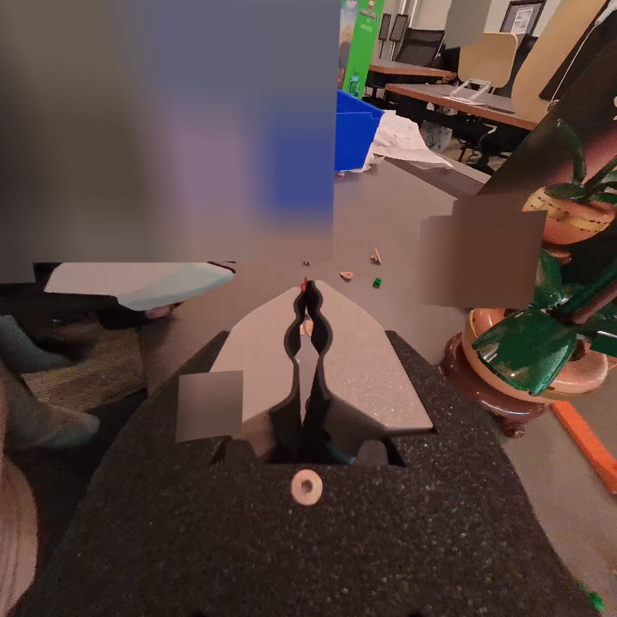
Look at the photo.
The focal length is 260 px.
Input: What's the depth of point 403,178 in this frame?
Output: around 54.0 centimetres
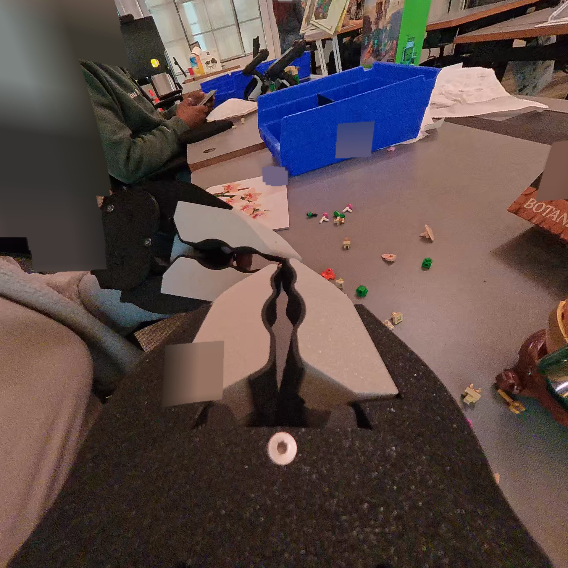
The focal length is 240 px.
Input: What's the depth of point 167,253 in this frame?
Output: around 17.3 centimetres
